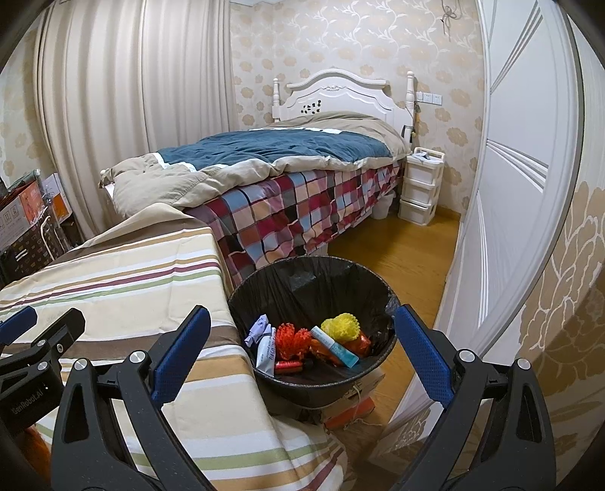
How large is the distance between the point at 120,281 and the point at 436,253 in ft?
5.36

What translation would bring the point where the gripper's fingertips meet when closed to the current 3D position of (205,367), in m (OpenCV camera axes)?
(-0.093, 0.080, 0.054)

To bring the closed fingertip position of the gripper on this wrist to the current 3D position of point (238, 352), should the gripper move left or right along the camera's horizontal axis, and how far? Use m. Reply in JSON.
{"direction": "left", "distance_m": 0.064}

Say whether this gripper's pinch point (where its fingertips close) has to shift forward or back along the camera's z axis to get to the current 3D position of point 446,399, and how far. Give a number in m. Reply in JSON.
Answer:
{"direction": "back", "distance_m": 0.077}

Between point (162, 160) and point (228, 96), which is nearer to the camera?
point (162, 160)

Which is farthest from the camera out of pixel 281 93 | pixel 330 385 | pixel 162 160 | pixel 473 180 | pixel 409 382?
pixel 281 93

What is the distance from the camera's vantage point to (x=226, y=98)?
208.8 cm

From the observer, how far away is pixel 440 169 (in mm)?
1539

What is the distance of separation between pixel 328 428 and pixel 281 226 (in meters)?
0.69

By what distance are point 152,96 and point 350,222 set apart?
6.428 ft

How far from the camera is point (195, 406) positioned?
0.15 metres

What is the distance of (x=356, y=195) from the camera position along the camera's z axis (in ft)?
3.89

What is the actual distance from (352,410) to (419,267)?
1.01 meters

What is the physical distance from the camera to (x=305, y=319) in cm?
43.6

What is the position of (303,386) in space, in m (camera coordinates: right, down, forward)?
(0.000, 0.163, 0.231)

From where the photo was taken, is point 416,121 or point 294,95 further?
point 294,95

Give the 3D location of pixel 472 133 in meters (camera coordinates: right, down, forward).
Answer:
(1.378, -0.896, 1.368)

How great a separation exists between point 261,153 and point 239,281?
43.8cm

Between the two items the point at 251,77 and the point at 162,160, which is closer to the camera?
the point at 162,160

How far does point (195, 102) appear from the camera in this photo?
1820 millimetres

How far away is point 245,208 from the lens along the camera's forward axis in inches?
25.40

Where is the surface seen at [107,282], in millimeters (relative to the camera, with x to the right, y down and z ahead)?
(-319, 63, 277)

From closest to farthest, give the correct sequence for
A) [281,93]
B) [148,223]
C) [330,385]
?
[330,385], [148,223], [281,93]

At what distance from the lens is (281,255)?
82.2cm

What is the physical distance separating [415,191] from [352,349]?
5.252 ft

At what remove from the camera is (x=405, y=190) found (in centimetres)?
168.1

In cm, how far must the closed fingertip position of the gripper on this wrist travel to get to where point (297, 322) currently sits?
32.3
